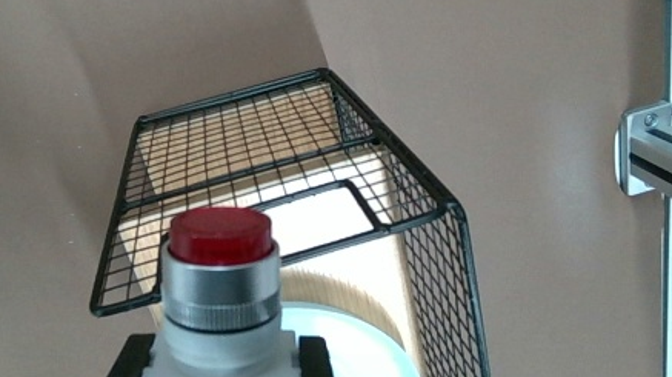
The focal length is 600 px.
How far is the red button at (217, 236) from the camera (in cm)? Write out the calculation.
Physical size ≈ 2.3 cm
Edge pixels: (169, 236), (271, 236)
Size in the image = 271 − 169 = 102 px
Depth = focal length × physical size / size in the image = 600 × 2.3 / 102 = 13.5 cm
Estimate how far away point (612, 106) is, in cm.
51.0
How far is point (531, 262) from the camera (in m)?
0.558
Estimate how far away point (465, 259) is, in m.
0.246
